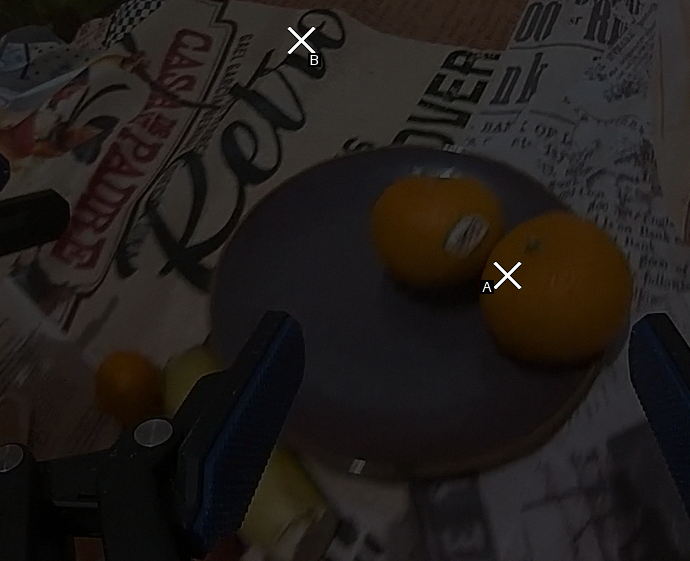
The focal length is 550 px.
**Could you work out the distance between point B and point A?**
0.293 m

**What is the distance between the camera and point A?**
0.219 m

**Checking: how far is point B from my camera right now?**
0.415 m

